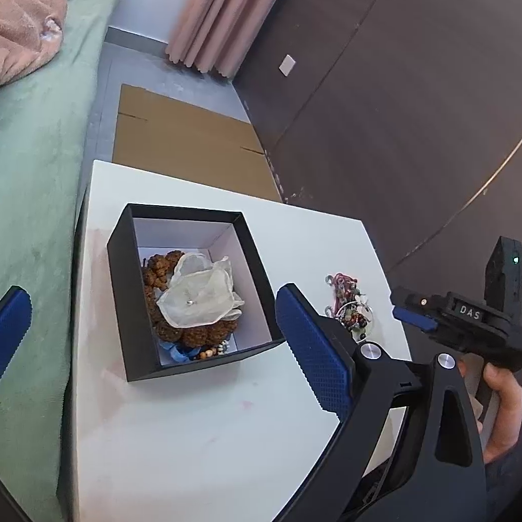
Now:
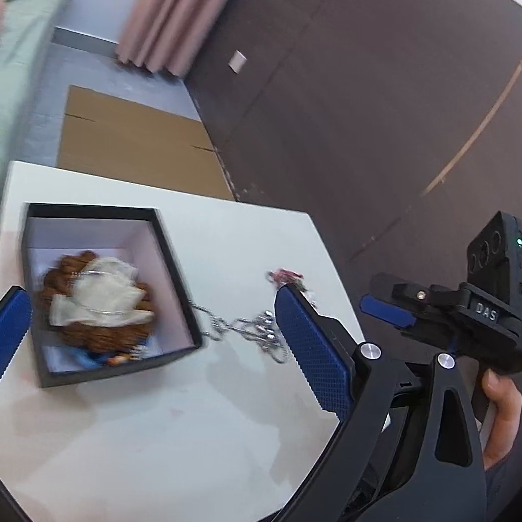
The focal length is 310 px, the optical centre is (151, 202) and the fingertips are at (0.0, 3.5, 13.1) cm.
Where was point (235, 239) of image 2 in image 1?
[299, 243]
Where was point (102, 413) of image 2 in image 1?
[182, 405]
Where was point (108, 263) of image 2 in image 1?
[198, 263]
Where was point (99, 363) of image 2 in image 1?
[189, 357]
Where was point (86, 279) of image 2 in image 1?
[179, 278]
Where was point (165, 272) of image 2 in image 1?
[247, 272]
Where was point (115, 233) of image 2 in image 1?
[202, 234]
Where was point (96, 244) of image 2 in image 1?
[183, 244]
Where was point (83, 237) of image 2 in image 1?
[174, 237]
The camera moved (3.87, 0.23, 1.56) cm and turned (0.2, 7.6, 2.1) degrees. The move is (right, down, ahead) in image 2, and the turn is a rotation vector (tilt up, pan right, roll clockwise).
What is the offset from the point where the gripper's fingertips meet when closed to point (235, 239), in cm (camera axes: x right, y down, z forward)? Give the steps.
Same point in image 1: (299, 243)
Lens distortion: too large to triangulate
Estimated depth ≈ 36.2 cm
Right of the camera ≈ 10.0 cm
Down from the camera ≈ 4.4 cm
From the fingertips = (right, down, depth) - fingertips = (10.0, 4.4, 36.2) - (0.0, 3.5, 13.1) = (10.0, 0.9, 23.1) cm
Would the fingertips close on that exact spot? no
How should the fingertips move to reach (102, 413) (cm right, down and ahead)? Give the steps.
Same point in image 1: (182, 405)
Lens distortion: too large to triangulate
Estimated depth ≈ 18.0 cm
Right of the camera ≈ -3.4 cm
Down from the camera ≈ 14.9 cm
From the fingertips = (right, down, depth) - fingertips = (-3.4, 14.9, 18.0) - (0.0, 3.5, 13.1) = (-3.4, 11.4, 4.9) cm
Would the fingertips close on that exact spot? no
